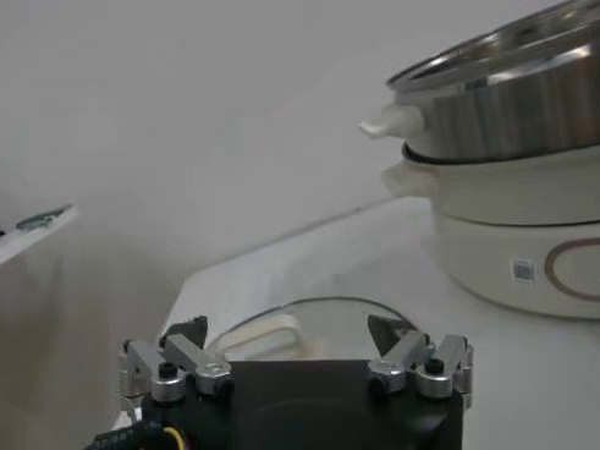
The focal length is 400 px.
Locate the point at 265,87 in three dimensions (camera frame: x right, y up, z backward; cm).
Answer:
(-6.0, 23.3, -68.1)

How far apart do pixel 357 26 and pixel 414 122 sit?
0.38 m

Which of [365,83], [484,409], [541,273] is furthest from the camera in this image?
[365,83]

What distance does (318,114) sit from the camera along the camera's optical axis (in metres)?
0.70

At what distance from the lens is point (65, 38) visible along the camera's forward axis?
0.65 m

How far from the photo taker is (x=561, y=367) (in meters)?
0.30

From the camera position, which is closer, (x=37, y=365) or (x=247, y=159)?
(x=247, y=159)

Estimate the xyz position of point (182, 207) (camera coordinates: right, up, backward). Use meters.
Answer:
(-0.222, 0.033, -0.742)

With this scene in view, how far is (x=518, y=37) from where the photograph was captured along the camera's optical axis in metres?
0.47

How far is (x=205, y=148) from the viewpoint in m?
0.71

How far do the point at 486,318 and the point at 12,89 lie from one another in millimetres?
811

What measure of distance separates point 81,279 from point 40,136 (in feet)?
0.95

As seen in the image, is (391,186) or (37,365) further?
(37,365)

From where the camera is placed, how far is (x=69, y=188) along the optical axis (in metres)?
0.73

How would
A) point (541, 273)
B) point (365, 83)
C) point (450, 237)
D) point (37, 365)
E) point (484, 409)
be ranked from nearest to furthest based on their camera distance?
point (484, 409) < point (541, 273) < point (450, 237) < point (365, 83) < point (37, 365)

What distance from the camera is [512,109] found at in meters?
0.28

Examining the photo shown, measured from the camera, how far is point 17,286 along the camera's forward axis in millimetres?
792

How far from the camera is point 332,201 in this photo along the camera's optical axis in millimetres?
744

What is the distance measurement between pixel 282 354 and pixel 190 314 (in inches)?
11.00

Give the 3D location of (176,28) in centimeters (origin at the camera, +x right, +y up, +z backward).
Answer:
(-20.5, 32.5, -65.0)

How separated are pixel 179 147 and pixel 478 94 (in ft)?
1.77

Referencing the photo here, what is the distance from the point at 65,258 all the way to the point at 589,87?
0.84m

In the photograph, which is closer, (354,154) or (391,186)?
(391,186)
